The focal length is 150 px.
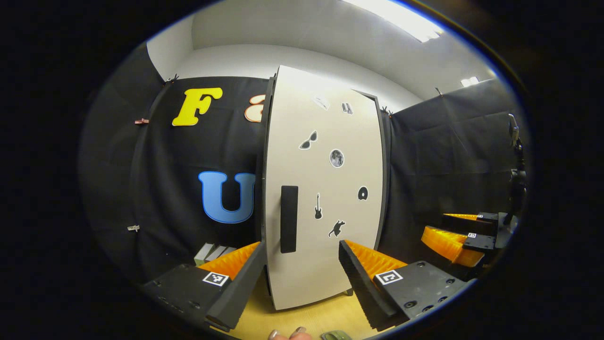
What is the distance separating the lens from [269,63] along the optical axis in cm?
90.3

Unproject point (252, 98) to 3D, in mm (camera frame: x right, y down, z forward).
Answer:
(-297, -514, 793)

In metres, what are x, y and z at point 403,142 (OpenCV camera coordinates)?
(0.846, -0.279, 1.015)

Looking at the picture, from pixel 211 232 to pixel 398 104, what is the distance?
2572mm

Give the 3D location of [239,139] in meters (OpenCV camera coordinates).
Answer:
(-0.334, -0.204, 0.754)

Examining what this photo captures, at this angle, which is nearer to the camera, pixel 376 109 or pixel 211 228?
pixel 376 109

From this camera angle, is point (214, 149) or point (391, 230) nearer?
point (214, 149)

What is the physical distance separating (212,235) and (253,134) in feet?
2.244

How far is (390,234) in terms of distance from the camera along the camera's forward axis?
95.7cm

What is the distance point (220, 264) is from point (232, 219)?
72.9 cm

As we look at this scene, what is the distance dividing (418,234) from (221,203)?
50.84 inches

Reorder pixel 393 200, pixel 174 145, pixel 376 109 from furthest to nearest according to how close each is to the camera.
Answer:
pixel 393 200, pixel 174 145, pixel 376 109

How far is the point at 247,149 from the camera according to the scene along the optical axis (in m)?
0.767

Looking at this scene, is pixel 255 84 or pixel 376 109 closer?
pixel 376 109

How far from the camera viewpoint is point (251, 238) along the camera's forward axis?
2.428ft

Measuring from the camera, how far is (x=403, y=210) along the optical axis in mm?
922

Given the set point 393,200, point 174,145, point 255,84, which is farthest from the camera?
point 393,200

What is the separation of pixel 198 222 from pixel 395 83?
10.113ft

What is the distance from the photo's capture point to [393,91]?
1.631 m

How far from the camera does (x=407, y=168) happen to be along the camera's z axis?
0.952 metres

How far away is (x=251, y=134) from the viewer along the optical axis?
780 mm

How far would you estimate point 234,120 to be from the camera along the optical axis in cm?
74.5

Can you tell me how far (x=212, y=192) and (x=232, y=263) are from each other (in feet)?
2.380
